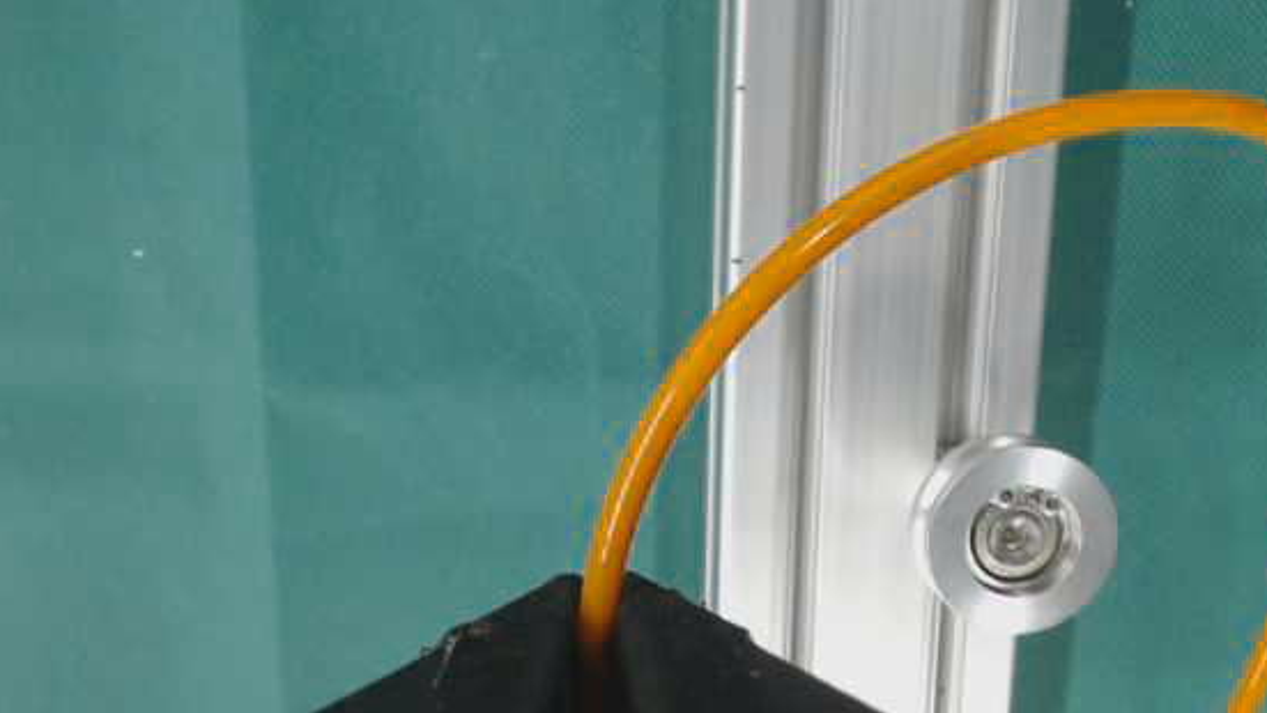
I'm curious how wide the small silver pulley @ <1012, 518> is. Roughly is fine. Write numbers in words. Answer: Three centimetres
For this image, determine the depth of the small silver pulley @ <1012, 518>. Roughly is fine. Write numbers in words. Answer: Twenty-five centimetres
